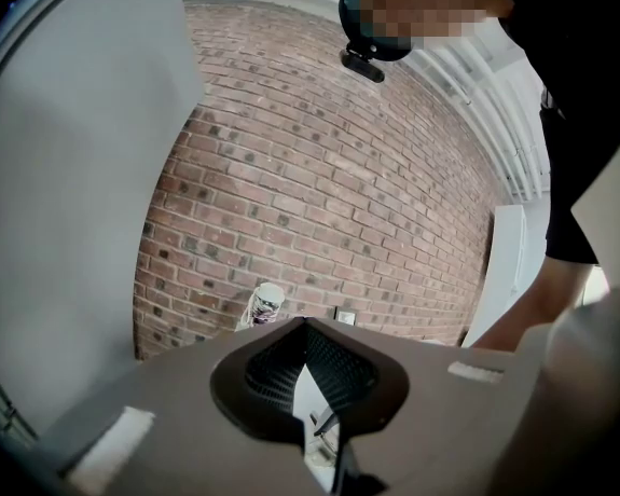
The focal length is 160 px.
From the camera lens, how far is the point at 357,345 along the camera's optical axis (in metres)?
0.07

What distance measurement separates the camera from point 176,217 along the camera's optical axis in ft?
1.42

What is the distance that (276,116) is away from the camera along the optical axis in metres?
0.48

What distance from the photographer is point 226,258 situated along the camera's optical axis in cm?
49.6

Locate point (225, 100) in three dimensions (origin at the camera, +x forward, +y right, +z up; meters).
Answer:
(0.421, -0.300, 0.534)

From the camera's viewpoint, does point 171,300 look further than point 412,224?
No

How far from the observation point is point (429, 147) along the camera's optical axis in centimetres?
70.4

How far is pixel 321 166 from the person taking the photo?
21.65 inches

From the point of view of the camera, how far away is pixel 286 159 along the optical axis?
20.15 inches

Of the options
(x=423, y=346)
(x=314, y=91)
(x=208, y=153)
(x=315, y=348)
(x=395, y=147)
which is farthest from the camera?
(x=395, y=147)

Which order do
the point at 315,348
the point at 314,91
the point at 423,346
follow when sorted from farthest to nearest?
the point at 314,91 > the point at 315,348 > the point at 423,346

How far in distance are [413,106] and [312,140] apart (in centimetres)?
72.6

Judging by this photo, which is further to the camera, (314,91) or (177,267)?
(314,91)

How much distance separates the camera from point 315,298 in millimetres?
597

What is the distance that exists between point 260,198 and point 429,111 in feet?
3.80

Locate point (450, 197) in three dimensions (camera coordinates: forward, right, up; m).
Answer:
(0.781, 0.835, 0.288)

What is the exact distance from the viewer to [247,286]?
0.52 meters

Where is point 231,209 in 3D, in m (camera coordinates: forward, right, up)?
(0.483, -0.252, 0.122)

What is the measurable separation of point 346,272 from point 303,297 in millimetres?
189

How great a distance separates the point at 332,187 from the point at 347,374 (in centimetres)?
57.9

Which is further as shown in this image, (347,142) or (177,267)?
(347,142)

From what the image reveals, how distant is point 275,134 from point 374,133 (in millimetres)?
430

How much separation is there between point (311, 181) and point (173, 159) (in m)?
0.49
